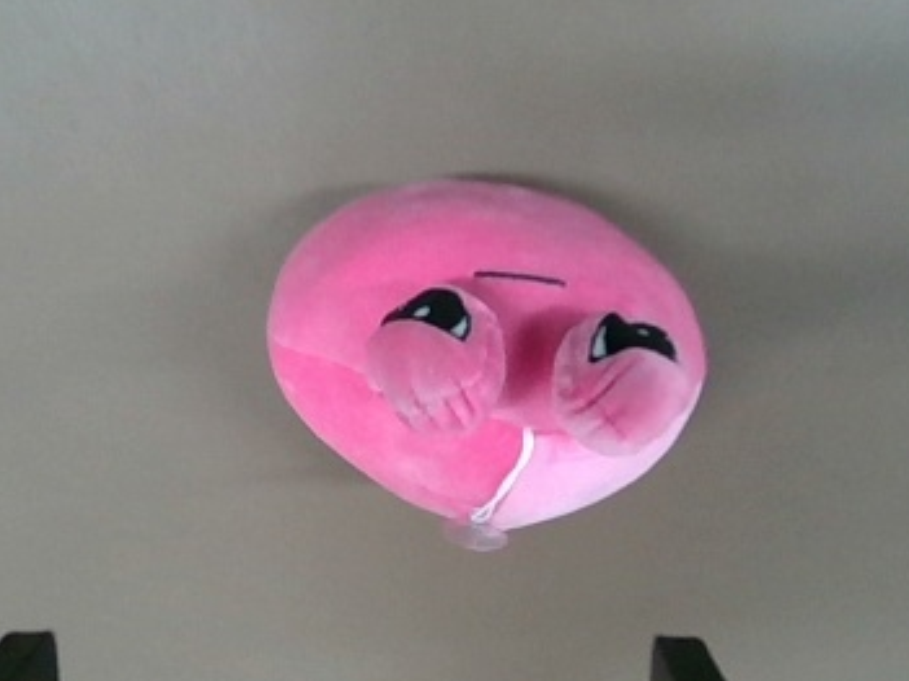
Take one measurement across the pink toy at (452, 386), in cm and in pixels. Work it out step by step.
Real size ~ 14.1 cm
Endpoints: (381, 482), (584, 211)
Size in the image = sqrt((584 - 381)**2 + (482 - 211)**2) = 339 px
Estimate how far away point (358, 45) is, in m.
0.48
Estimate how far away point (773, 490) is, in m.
0.54
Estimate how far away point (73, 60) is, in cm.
48.0
